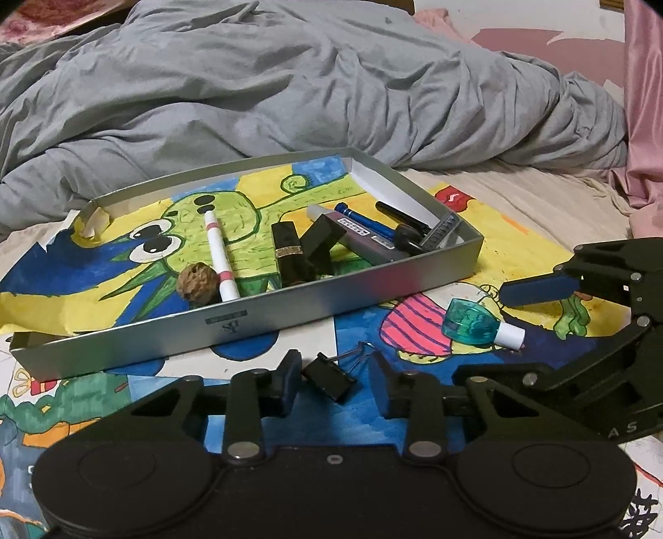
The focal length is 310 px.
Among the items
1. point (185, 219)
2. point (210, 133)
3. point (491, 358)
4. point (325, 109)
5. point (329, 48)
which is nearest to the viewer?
point (491, 358)

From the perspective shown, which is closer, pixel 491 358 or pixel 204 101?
pixel 491 358

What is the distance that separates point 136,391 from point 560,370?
216mm

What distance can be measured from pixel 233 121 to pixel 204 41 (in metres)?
0.16

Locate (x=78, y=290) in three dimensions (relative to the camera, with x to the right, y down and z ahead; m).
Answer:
(-0.213, 0.003, 0.192)

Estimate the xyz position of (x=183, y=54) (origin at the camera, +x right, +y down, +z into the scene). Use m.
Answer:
(-0.214, -0.327, 0.305)

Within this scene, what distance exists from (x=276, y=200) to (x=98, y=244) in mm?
210

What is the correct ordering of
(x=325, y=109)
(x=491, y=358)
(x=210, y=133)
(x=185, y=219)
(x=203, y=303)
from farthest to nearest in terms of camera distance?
(x=325, y=109)
(x=210, y=133)
(x=185, y=219)
(x=203, y=303)
(x=491, y=358)

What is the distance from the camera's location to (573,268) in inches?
5.99

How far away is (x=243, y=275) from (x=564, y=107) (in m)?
0.63

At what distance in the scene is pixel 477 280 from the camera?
0.736 feet

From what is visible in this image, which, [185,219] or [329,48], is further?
[329,48]

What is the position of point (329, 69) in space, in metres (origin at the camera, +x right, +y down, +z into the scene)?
(-0.010, -0.341, 0.401)

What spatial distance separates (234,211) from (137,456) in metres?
0.29

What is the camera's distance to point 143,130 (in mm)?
309

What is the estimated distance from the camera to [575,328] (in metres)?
0.17

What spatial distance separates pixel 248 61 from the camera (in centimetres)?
34.8

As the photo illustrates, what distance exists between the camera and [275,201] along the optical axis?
0.32 meters

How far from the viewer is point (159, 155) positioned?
1.018ft

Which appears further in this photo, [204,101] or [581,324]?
[204,101]

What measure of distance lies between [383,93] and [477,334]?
1.194ft

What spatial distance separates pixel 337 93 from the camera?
36.3 cm

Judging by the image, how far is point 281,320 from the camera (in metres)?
0.18
